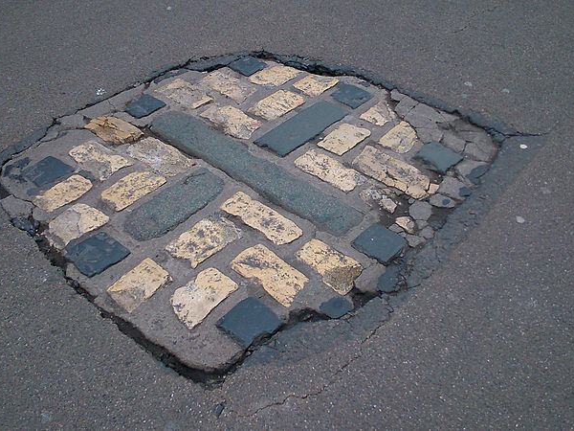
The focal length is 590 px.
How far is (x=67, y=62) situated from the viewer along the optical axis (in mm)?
4693

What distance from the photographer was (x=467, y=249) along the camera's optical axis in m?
3.18

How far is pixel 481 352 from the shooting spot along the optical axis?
2.70 m

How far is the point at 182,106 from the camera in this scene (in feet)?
13.9

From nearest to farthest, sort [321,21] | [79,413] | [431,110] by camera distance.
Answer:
[79,413], [431,110], [321,21]

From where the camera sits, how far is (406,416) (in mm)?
2486

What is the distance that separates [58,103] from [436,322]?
3.09m

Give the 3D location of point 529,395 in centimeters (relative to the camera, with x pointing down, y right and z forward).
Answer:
(78, 105, 255)

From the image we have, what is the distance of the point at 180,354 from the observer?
2.72 meters

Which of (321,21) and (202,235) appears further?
(321,21)

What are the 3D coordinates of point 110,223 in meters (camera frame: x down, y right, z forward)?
(0.05, -1.02, 3.38)

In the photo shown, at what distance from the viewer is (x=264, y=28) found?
5.03 metres

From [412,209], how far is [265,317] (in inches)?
45.8

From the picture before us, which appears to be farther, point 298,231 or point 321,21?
point 321,21

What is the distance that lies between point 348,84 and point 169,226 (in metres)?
1.87

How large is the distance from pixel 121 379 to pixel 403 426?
1247 mm

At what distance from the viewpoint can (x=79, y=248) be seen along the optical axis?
322cm

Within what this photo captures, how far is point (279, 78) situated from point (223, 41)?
731mm

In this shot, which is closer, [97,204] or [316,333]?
[316,333]

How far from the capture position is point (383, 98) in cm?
429

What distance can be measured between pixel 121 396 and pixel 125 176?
61.4 inches

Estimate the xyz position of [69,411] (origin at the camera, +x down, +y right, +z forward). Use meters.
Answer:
(0.85, -0.94, 2.52)

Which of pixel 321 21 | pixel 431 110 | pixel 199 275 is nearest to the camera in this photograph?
pixel 199 275
